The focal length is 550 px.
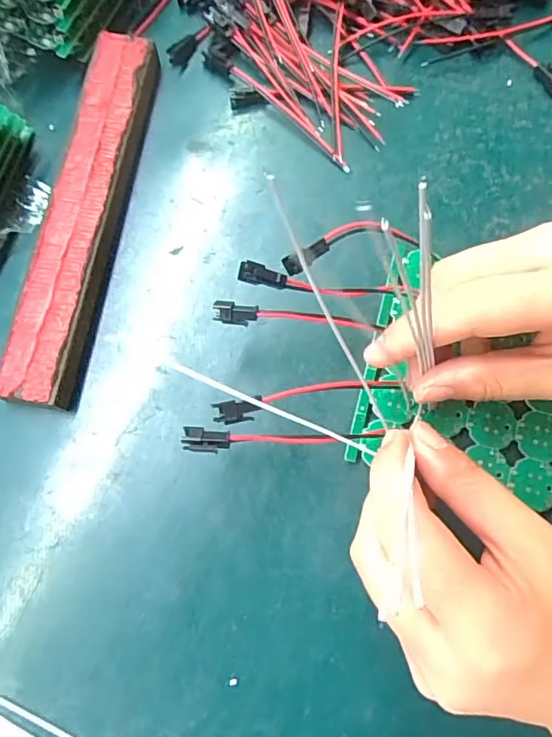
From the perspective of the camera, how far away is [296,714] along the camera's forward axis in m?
0.227

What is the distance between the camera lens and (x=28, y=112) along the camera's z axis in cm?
29.4

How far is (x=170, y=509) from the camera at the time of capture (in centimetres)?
24.7

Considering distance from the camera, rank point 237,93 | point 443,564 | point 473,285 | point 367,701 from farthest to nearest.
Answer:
point 237,93 > point 367,701 > point 473,285 > point 443,564

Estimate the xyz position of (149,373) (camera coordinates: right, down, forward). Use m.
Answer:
(-0.060, 0.002, 0.262)

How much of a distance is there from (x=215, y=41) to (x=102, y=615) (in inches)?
11.49

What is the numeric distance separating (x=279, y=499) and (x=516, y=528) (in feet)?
0.332

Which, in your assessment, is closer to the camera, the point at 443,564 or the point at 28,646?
the point at 443,564

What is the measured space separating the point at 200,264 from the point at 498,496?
174 millimetres

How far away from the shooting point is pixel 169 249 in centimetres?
27.9

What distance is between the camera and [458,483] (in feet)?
0.642

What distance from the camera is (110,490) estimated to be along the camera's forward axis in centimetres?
24.8

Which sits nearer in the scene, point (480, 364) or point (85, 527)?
point (480, 364)

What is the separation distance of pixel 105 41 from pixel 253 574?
27.6cm

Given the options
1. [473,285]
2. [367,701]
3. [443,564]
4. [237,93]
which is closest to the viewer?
[443,564]

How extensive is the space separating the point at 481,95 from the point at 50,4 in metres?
0.229

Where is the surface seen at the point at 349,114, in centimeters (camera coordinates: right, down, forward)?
(3.9, -13.7, 29.3)

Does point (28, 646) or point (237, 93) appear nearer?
point (28, 646)

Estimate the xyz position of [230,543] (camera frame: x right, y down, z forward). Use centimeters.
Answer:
(-2.0, 7.7, 24.4)

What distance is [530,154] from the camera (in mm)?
289

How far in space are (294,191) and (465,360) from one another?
13.4cm

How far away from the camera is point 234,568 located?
24.2 centimetres

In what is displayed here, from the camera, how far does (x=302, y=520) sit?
0.803 feet
